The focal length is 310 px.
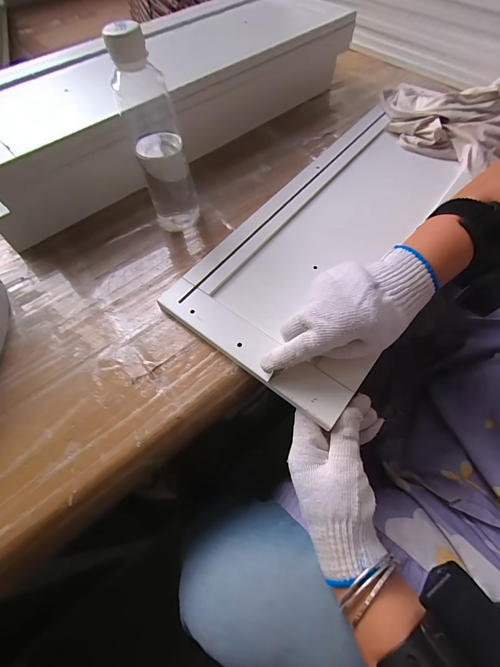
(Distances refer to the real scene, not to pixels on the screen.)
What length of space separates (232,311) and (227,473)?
0.520 m

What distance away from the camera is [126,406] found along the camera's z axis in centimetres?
28.5

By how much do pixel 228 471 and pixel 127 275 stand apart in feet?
1.736

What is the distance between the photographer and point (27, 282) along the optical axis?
0.365 m

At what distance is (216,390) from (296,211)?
25.6 centimetres

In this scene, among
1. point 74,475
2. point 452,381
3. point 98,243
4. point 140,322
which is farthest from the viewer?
point 452,381

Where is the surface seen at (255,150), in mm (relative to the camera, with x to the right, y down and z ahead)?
(9, -292, 493)

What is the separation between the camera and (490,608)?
0.198m

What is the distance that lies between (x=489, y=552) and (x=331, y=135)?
1.900ft

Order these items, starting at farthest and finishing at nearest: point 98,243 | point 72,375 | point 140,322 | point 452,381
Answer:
point 452,381
point 98,243
point 140,322
point 72,375

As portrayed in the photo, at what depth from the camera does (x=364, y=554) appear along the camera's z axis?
230mm

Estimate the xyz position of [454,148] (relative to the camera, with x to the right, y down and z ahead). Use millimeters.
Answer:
(291, -263, 441)

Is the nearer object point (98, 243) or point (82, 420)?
point (82, 420)

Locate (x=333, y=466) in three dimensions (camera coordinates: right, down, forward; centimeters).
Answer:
(6.8, 10.7, 24.9)

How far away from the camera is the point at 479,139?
43.0 centimetres

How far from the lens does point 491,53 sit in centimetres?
52.2

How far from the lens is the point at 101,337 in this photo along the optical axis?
324 mm

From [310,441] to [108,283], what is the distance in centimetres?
28.0

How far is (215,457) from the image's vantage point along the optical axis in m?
0.726

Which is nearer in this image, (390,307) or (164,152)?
(390,307)

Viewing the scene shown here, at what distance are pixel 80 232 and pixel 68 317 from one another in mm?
131

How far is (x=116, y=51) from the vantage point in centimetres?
25.5

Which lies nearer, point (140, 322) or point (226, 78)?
point (140, 322)
